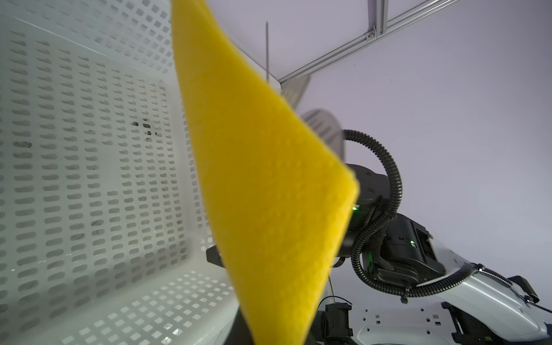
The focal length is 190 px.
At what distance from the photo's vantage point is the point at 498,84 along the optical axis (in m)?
0.556

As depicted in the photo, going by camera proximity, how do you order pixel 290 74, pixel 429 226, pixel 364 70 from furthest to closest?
pixel 290 74 → pixel 364 70 → pixel 429 226

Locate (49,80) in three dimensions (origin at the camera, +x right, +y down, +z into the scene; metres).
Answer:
(-0.226, -0.086, 0.197)

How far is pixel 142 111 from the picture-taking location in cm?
27.9

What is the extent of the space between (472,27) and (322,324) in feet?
2.955

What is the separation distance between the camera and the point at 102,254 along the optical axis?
0.208m

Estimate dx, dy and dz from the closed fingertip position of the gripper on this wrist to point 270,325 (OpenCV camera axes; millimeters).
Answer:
(1, -7, -36)

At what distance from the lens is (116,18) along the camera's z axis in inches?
8.48

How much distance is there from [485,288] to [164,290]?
398 mm

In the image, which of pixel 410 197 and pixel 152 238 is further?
pixel 410 197

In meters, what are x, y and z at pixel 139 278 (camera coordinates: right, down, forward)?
(-0.157, 0.121, 0.232)

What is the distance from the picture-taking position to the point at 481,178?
582mm

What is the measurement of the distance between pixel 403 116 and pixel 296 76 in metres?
0.430

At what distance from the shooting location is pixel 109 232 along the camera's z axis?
21.7 cm

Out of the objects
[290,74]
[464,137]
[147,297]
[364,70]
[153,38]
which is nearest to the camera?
[147,297]

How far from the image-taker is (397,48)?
2.199ft

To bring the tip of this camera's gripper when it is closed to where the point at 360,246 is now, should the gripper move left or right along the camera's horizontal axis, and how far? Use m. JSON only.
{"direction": "right", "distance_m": 0.101}

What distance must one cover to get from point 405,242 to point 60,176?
387 millimetres

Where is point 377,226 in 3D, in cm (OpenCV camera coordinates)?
(10.8, 5.4, 19.8)

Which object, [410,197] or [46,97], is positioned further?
[410,197]

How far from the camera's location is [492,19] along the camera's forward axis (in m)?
0.556

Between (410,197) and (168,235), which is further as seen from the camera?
(410,197)

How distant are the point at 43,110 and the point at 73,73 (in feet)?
0.173

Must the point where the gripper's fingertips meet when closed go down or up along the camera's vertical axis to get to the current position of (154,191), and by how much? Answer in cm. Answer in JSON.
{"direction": "up", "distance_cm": 2.3}

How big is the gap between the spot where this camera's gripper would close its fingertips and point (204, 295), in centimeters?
19.5

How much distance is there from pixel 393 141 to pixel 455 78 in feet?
0.773

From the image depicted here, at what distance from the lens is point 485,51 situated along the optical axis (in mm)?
565
